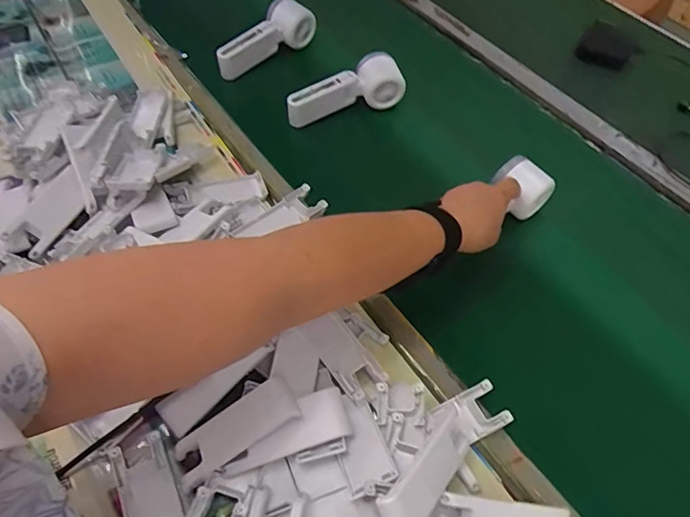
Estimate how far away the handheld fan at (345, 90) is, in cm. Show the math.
Edge pixels: (290, 125), (400, 69)
Physical size ≈ 16.8 cm
Size in pixels = sqrt((400 - 290)^2 + (125 - 69)^2) = 123 px
Focal length ≈ 490 px
Distance = focal length * physical size / size in pixels = 490 * 16.8 / 123 = 66.9 cm
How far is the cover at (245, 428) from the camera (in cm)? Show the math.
Edge pixels: (182, 479), (296, 400)
Physical size ≈ 10.8 cm
Size in pixels = sqrt((296 - 182)^2 + (479 - 400)^2) = 139 px
Distance = focal length * physical size / size in pixels = 490 * 10.8 / 139 = 38.1 cm
